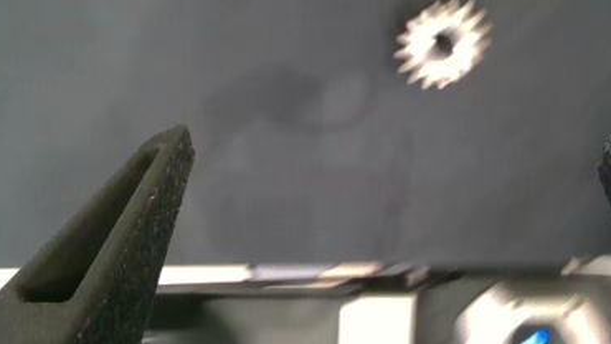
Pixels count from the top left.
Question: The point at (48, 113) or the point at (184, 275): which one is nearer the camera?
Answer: point at (48, 113)

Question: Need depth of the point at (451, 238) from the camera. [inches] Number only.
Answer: 14.0

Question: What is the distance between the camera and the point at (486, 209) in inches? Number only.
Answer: 13.4

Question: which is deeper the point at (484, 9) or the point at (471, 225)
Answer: point at (471, 225)

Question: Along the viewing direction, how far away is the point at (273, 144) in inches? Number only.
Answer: 12.2

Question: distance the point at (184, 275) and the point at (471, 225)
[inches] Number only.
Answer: 8.7

